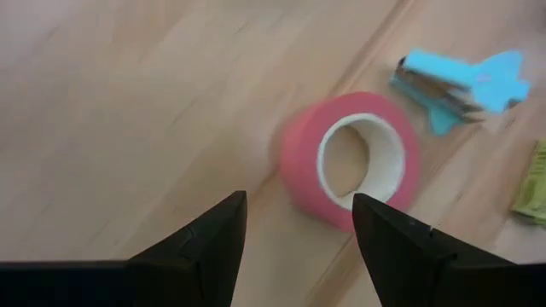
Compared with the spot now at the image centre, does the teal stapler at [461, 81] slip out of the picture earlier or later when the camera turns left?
earlier
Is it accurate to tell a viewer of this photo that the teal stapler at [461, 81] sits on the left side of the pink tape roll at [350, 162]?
no
